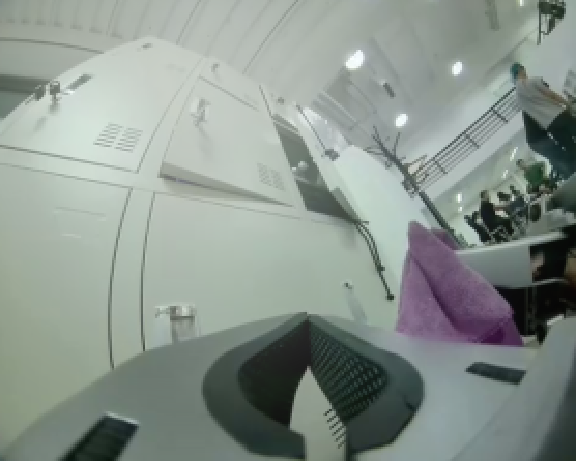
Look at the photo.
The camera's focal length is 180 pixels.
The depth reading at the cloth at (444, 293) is 8.8 cm.
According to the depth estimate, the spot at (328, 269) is 34.0 cm from the camera.
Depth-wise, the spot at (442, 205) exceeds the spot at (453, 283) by 411.9 cm.
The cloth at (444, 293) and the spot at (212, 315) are 21.3 cm apart.
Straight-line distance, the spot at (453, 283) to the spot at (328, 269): 25.9 cm.
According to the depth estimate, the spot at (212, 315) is 18.7 cm from the camera.
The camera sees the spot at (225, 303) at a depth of 20.3 cm.
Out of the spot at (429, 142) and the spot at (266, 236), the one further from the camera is the spot at (429, 142).
